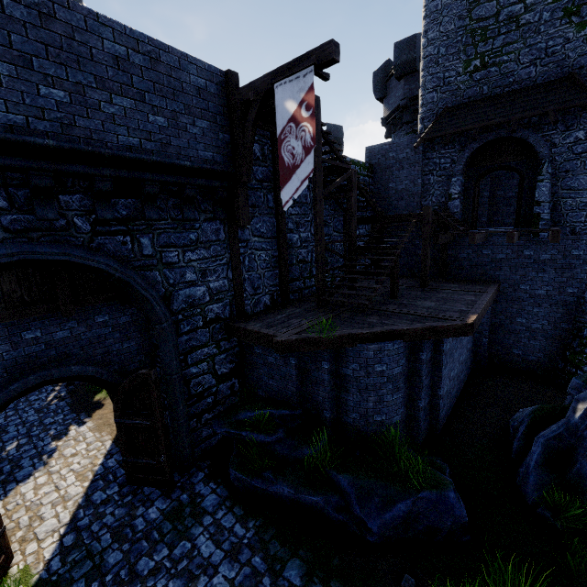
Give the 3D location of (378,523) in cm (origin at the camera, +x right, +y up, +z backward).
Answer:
(172, -466, -595)

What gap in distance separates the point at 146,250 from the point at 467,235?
44.7ft

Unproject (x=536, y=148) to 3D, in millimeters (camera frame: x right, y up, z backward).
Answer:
(9654, 5785, -11680)

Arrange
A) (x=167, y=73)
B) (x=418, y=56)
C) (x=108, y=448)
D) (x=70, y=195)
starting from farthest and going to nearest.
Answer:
1. (x=418, y=56)
2. (x=108, y=448)
3. (x=167, y=73)
4. (x=70, y=195)

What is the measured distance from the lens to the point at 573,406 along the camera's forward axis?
23.1 feet

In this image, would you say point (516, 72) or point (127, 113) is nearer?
point (127, 113)

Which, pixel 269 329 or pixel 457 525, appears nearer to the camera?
pixel 457 525

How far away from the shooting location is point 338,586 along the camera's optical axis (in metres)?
5.25

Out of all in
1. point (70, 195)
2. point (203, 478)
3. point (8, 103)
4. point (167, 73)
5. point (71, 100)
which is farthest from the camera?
point (203, 478)

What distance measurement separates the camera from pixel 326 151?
10148mm

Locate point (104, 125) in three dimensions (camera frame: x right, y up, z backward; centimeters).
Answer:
(-377, 335, -585)

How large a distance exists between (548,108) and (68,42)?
1470 cm

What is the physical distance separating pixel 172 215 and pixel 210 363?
173 inches

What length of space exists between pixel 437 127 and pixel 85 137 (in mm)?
13810

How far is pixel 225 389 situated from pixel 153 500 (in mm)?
3279

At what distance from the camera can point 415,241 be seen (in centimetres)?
1528

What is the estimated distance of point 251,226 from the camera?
9.66 meters

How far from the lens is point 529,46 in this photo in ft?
37.2

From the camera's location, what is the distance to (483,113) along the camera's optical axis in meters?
12.2

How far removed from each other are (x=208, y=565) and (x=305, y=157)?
8.77m

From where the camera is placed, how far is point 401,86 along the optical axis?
1859 cm

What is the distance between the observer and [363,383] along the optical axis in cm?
798

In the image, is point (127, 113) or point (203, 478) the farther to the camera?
point (203, 478)
